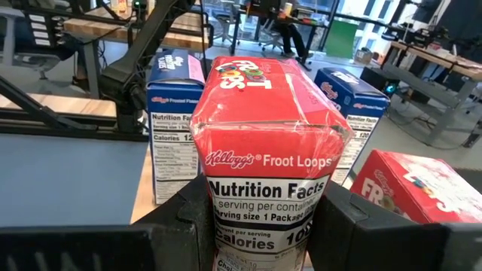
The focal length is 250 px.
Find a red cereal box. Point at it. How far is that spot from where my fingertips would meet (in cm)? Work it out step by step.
Where the fingertips would meet: pixel (263, 176), depth ≈ 10.9 cm
Red cereal box: pixel (272, 132), depth ≈ 6.5 cm
Forward = object depth − fingertip depth = 6.5 − 10.9 = -4.4 cm
Right of the fingertips ≈ -0.2 cm
Down from the fingertips ≈ -1.9 cm
Total distance = √(forward² + right² + down²) = √((-4.4)² + (-0.2)² + (-1.9)²) = 4.8 cm
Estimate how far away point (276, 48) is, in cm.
475.7
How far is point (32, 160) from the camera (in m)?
0.467
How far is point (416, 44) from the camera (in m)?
3.245
